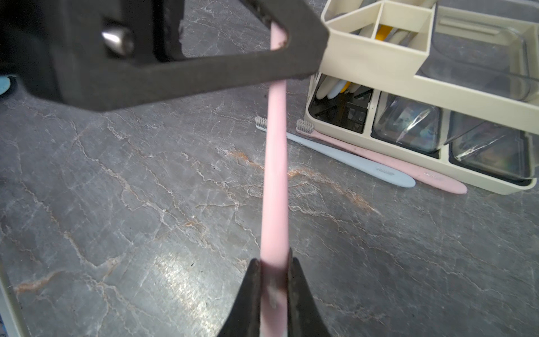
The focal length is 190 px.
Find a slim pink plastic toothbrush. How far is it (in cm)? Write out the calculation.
Position in the image: (274, 239)
Endpoints: (262, 208), (288, 208)
Apparent size = 288 - 262 = 26 px
Real size ≈ 1.1 cm
Depth = focal length × real size / apparent size = 190 × 1.1 / 26 = 8.0 cm
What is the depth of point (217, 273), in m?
0.182
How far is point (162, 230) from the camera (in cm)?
19.9
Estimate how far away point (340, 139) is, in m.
0.217
